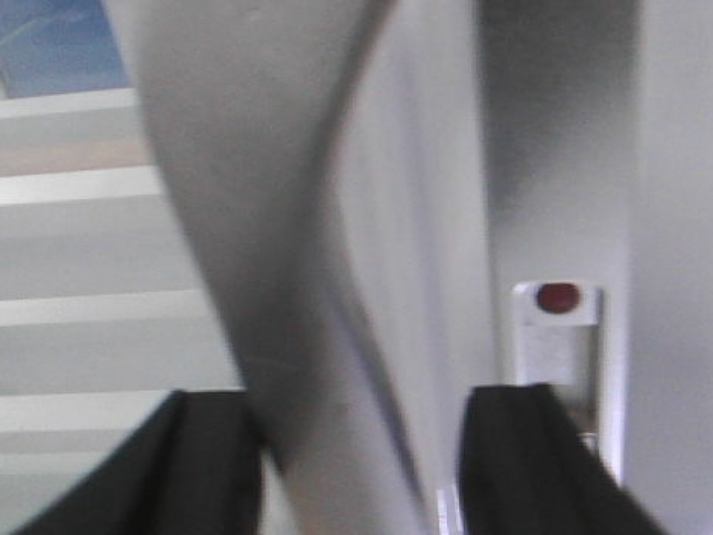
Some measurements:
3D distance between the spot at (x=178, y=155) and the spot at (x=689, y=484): 0.202 m.
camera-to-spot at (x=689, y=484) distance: 0.223 m.
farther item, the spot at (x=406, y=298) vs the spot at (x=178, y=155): The spot at (x=406, y=298).
